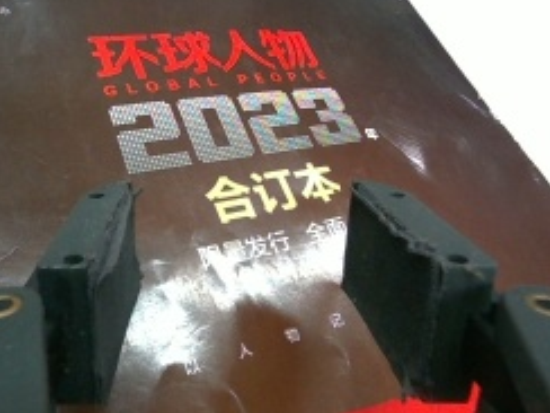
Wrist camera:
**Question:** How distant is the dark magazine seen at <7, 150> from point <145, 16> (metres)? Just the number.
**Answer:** 0.067

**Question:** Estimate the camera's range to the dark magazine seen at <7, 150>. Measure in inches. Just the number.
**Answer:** 4.3

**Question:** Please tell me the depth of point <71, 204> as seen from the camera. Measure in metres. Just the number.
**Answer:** 0.111

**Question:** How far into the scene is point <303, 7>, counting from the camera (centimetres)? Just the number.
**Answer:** 18.5

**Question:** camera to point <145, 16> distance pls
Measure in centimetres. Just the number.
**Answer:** 15.2

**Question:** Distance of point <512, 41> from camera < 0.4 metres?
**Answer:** yes

